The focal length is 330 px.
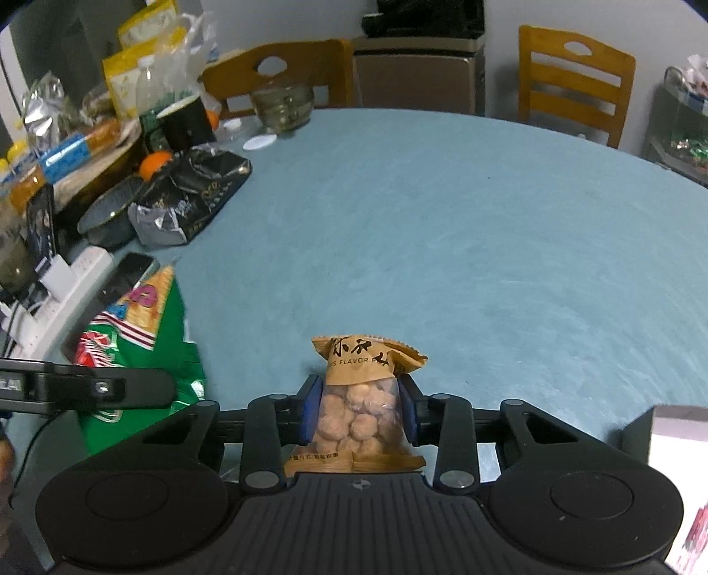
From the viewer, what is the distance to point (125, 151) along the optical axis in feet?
1.351

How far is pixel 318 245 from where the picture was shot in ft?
0.975

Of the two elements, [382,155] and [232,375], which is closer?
[232,375]

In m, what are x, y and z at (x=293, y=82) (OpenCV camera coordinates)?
(-0.122, -0.378, 0.461)

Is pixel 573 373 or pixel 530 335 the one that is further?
pixel 530 335

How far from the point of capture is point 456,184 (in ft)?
1.078

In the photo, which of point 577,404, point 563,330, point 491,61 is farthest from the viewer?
point 491,61

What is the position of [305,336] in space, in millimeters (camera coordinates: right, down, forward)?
(-42, 24, 237)

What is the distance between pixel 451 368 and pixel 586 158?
37.9 cm

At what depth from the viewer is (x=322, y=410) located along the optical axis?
0.408 feet

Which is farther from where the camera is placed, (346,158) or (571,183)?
(346,158)

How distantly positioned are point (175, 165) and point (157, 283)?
28.1 centimetres

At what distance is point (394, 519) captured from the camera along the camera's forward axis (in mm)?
46

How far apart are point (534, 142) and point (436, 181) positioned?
0.192 meters

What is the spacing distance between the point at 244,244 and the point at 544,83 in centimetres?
110.7

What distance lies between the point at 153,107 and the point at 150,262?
37.8 cm

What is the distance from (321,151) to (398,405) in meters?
0.399

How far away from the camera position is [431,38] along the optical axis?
2.340ft

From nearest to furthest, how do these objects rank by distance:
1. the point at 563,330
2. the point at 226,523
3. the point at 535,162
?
the point at 226,523 < the point at 563,330 < the point at 535,162

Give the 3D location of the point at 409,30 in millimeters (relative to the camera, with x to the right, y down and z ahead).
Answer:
(149, -889, 788)

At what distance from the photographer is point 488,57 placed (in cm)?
90.7

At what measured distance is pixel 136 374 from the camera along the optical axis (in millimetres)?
123

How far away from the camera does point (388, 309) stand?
24.1cm
